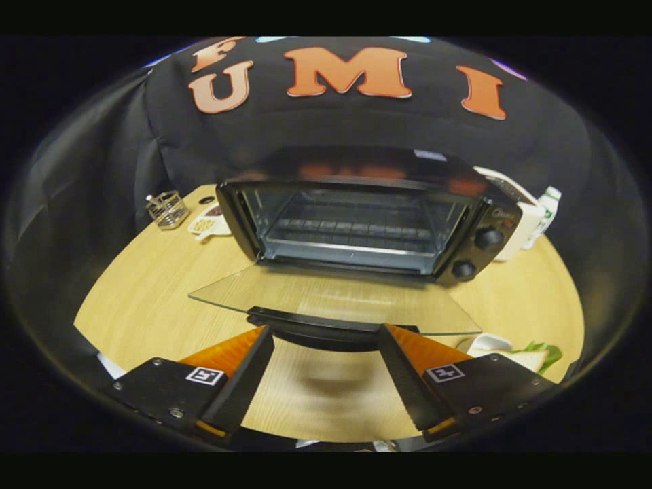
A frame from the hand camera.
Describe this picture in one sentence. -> A two-fingered gripper is in front of a black toaster oven with its glass door open, on a light wooden table with a black cloth and orange letters behind it.
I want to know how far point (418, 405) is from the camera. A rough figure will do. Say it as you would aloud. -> Sixty-two millimetres.
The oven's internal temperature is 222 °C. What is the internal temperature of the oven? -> The oven's internal temperature is 222 °C.
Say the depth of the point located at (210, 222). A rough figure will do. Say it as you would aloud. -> Four hundred ninety-eight millimetres.
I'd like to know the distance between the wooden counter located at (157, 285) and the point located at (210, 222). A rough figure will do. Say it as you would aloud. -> Two hundred twenty millimetres.
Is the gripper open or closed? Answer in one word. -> Open
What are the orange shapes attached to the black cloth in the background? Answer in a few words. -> Large capital letters
